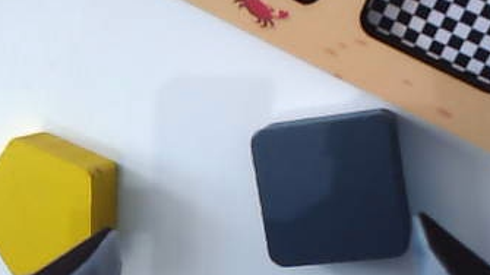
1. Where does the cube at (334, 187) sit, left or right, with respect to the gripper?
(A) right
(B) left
A
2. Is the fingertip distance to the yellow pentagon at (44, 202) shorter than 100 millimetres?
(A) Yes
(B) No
A
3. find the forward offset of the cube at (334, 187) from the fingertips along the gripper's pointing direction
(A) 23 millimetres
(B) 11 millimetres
B
